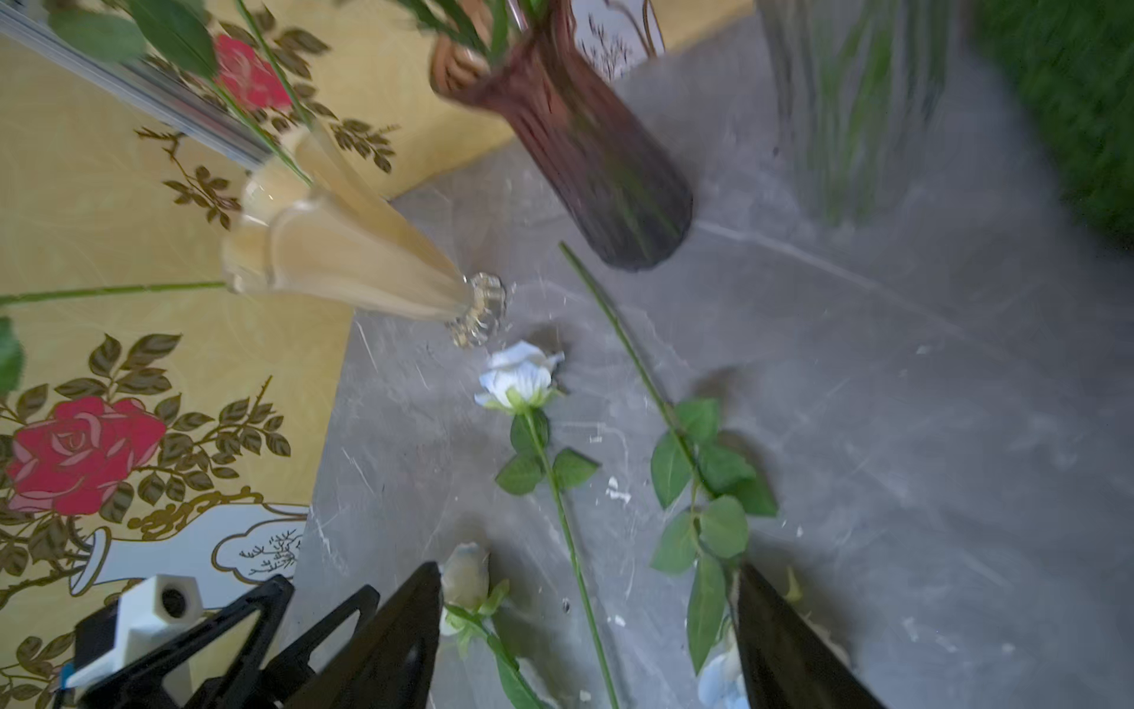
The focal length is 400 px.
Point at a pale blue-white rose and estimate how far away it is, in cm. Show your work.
Location: (517, 385)
Endpoints: (489, 370), (554, 387)
Size in the image = √((554 − 489)² + (387 − 370)²) = 67 px
Physical size ≈ 6.3 cm
Distance = focal length × physical size / size in the image = 400 × 6.3 / 67 = 37.6 cm
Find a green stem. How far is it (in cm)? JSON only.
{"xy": [529, 419], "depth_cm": 38.8}
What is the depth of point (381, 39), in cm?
48.1
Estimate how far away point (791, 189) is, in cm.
32.6
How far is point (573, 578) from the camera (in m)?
0.334
